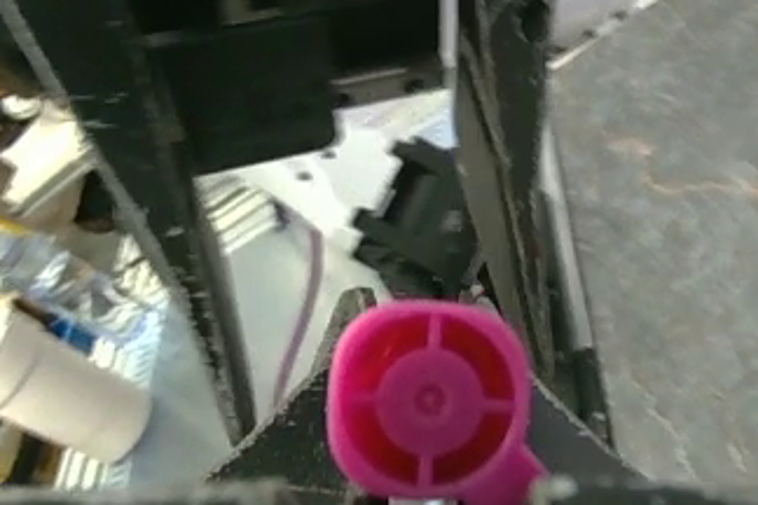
To grasp the pink cap, what opening width is needed? Reply in plain English.
Answer: I'd put it at 1.6 centimetres.
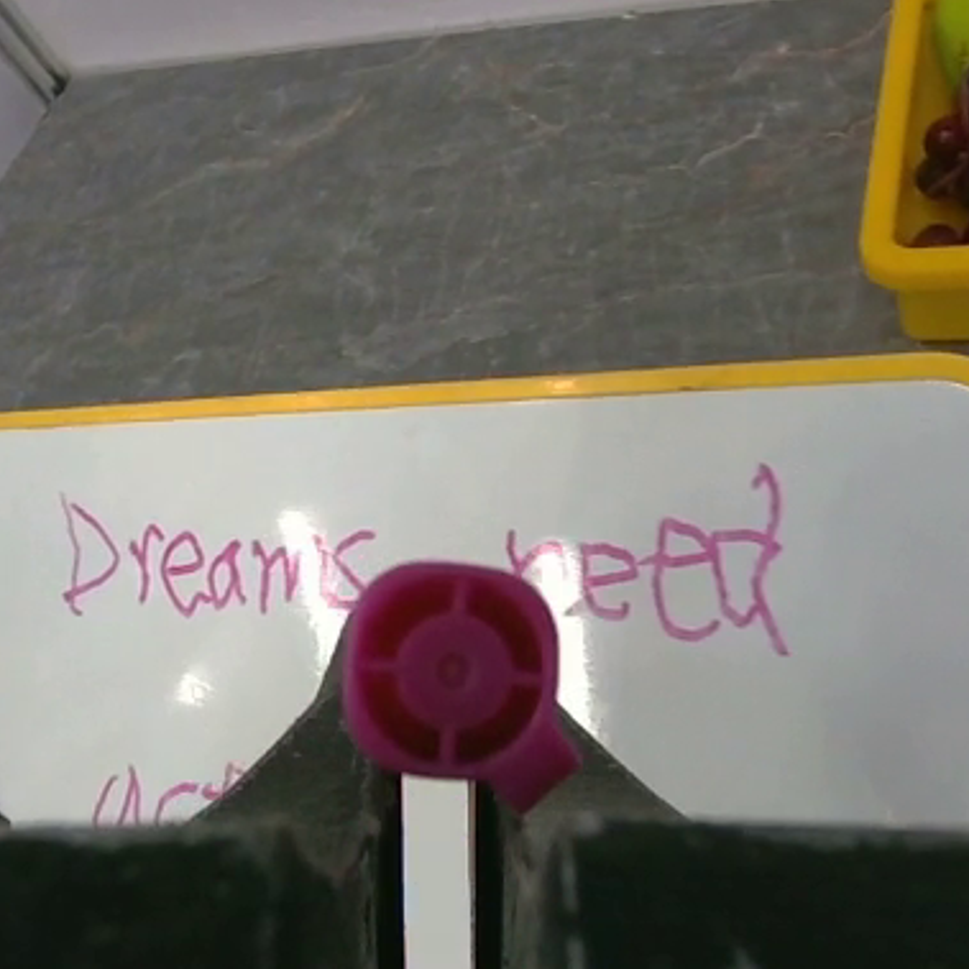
To grasp the magenta marker, what opening width is needed? Reply in plain English.
Answer: I'd put it at 1.5 centimetres.
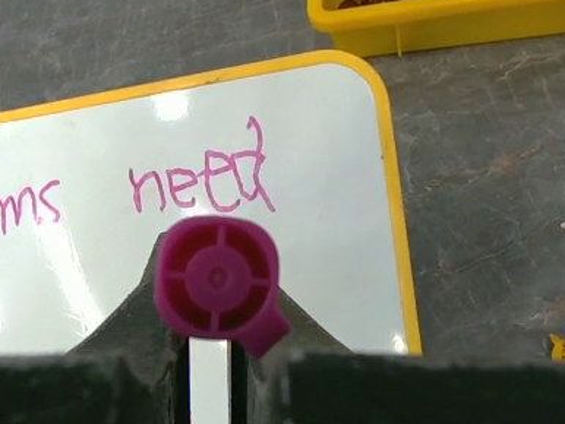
To grasp the pink marker, what opening width is needed? Reply in plain English.
Answer: I'd put it at 1.5 centimetres.
